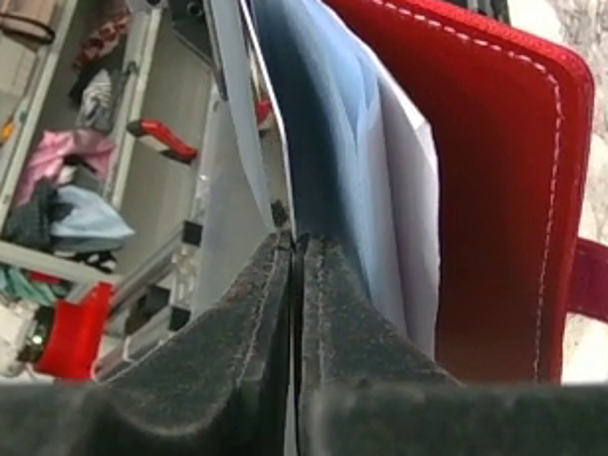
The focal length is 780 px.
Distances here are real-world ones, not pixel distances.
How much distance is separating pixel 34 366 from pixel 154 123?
39.8cm

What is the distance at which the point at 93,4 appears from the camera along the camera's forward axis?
2.950 m

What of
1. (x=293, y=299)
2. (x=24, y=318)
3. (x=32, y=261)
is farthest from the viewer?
(x=32, y=261)

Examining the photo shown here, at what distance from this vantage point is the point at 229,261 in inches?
35.03

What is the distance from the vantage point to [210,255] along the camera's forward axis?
3.128 feet

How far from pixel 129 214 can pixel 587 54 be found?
1.999 metres

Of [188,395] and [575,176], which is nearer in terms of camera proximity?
[188,395]

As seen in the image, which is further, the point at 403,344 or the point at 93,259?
the point at 93,259

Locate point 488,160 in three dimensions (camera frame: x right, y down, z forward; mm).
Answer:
(31, -11, 130)

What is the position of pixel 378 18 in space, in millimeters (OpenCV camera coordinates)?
(13, -36, 129)

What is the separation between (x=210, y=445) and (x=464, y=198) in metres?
0.096

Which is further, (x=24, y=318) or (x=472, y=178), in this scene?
(x=24, y=318)

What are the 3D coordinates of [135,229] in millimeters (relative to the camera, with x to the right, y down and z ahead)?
(-497, 2, 2326)

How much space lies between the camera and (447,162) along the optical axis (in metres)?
0.136

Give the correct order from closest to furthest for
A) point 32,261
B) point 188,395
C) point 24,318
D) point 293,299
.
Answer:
point 188,395 < point 293,299 < point 24,318 < point 32,261

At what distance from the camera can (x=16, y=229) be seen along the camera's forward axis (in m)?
2.167

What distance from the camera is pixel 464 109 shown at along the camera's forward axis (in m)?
0.128

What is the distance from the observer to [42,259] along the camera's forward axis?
2.137 metres

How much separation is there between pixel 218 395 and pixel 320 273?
44 millimetres

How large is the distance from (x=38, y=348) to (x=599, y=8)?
938mm

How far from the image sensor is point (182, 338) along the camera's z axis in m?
0.095

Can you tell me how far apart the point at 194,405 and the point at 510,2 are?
55.4 centimetres

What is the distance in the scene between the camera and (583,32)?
0.487 m
